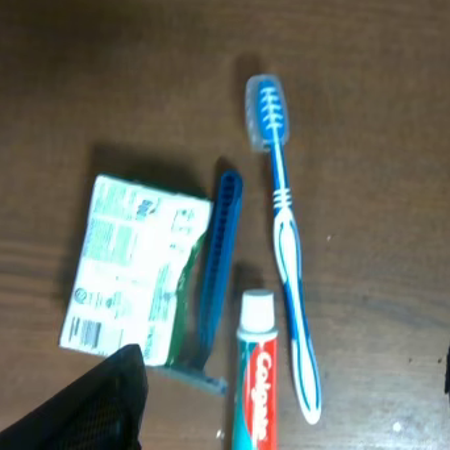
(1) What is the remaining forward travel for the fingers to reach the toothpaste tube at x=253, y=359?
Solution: 9.3 cm
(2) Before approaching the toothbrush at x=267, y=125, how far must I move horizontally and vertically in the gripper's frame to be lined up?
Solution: 0.7 cm left, 2.1 cm up
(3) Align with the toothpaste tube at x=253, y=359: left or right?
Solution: left
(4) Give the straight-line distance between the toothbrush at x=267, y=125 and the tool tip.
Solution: 14.4 cm
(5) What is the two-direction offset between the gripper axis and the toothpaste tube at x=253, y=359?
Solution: 1.4 cm left, 8.6 cm down
